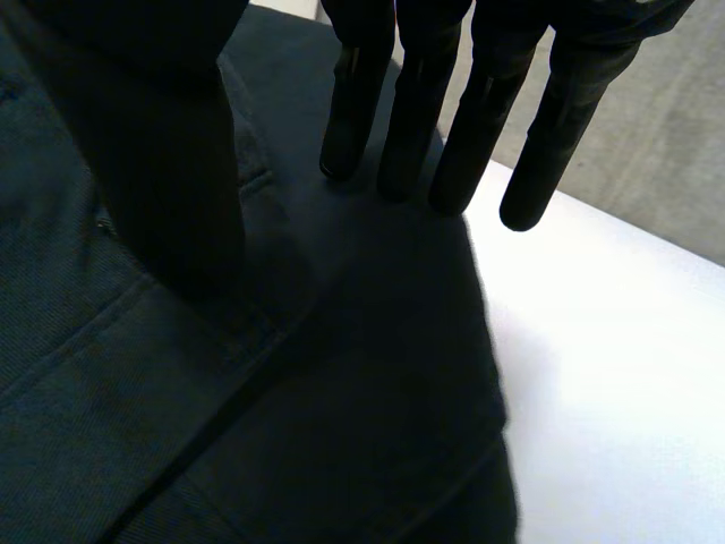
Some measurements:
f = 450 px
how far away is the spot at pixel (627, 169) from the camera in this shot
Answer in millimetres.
approximately 501 mm
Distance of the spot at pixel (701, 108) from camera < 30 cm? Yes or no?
no
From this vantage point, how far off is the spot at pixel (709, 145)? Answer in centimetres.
approximately 44.5 cm
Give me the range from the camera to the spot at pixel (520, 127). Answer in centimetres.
approximately 57.3 cm
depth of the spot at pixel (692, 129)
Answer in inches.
approximately 17.8 in
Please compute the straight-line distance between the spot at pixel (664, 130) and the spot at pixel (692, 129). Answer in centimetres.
approximately 2.5 cm
